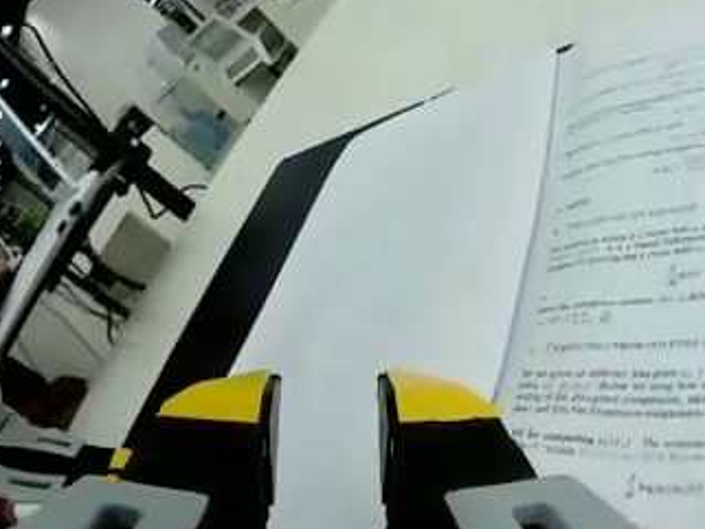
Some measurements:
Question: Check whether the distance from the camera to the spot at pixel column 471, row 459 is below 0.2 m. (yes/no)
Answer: Yes

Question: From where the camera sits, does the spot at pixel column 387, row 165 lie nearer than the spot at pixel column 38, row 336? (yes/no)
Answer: Yes

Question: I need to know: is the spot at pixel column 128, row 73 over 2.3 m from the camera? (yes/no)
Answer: Yes

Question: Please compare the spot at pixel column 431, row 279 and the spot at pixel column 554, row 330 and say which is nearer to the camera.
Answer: The spot at pixel column 554, row 330

